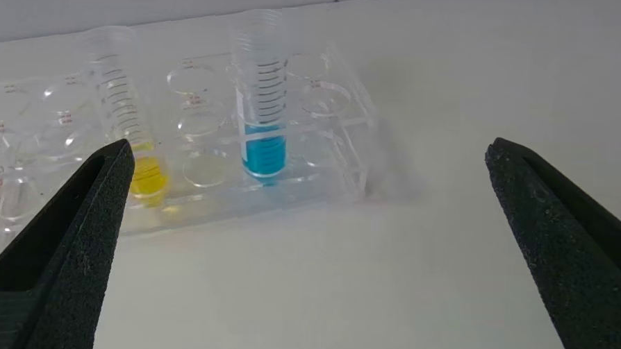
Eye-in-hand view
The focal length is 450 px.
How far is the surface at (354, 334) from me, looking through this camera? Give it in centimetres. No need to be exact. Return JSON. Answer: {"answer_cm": 25}
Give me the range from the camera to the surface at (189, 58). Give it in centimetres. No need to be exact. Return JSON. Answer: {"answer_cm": 41}
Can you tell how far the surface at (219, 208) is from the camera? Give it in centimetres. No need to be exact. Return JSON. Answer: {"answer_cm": 30}
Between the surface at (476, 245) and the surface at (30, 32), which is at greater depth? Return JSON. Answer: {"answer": "surface at (30, 32)"}
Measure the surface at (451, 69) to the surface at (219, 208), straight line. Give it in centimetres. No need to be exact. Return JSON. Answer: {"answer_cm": 26}
